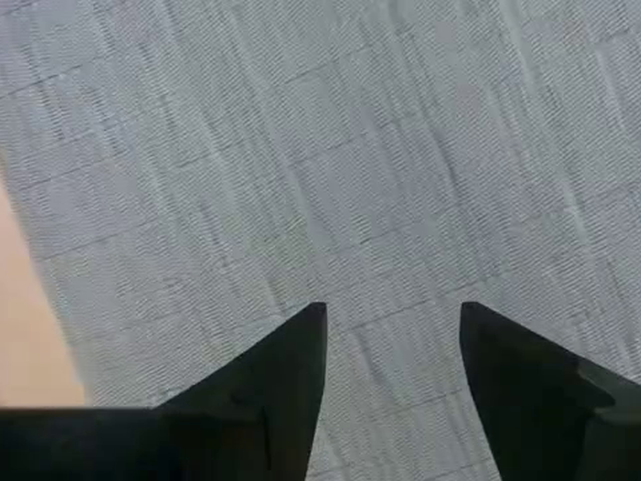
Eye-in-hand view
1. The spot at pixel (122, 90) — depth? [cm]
14.8 centimeters.
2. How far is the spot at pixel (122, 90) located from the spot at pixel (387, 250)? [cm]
10.3 centimeters.
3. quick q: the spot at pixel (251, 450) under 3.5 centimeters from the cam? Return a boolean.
False
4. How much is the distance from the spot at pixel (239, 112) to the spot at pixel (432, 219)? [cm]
7.1 centimeters.
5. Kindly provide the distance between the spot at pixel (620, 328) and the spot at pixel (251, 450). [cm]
13.2 centimeters.
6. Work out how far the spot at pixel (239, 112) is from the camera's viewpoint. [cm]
14.3 centimeters.
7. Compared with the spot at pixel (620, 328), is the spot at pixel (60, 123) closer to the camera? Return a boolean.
False
